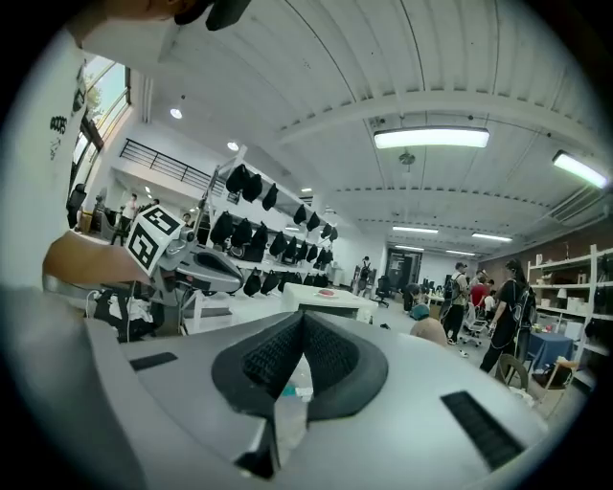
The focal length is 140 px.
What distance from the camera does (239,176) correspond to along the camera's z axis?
104.6cm

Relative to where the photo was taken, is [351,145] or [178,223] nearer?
[178,223]

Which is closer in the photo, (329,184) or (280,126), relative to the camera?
(280,126)

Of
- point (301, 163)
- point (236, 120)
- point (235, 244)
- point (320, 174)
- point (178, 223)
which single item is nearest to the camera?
point (178, 223)

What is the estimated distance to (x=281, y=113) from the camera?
5.071 ft

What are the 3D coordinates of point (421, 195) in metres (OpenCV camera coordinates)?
(2.259, -0.902, 2.337)

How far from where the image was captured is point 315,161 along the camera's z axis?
2471mm

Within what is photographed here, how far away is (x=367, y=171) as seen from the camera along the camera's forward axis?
2395 millimetres

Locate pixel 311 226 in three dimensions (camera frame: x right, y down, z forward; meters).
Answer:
(0.069, -0.212, 1.991)

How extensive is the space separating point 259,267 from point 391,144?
6.245 feet

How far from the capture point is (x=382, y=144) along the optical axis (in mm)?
1299

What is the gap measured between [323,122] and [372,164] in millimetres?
1189

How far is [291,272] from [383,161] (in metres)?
2.21

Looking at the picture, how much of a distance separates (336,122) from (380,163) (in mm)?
1131

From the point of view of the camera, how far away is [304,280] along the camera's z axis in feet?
6.58

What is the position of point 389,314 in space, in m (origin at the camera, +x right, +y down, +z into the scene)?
(2.570, 2.272, 3.880)

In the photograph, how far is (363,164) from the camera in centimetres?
222.5

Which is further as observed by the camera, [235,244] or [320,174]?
[320,174]

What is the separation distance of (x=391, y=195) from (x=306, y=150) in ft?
6.22

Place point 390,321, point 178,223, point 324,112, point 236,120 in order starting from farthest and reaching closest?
point 390,321 > point 236,120 > point 324,112 > point 178,223

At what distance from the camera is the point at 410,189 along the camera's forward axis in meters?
2.45

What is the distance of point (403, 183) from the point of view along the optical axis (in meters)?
2.35

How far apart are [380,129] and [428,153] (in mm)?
810
